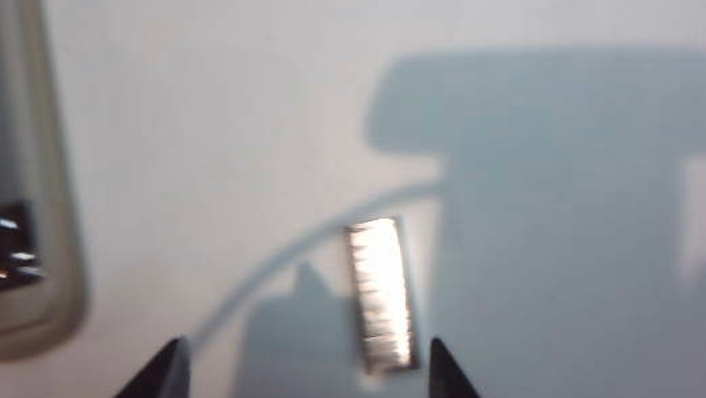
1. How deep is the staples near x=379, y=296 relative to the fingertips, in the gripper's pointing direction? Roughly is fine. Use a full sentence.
The gripper's remaining advance to be level with the staples near x=379, y=296 is 4 cm.
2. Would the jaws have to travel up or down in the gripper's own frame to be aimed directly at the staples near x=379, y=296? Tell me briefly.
Move the gripper down.
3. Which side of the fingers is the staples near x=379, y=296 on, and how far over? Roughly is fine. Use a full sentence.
Taken left-right from the claw, the staples near x=379, y=296 is located 1 cm right.
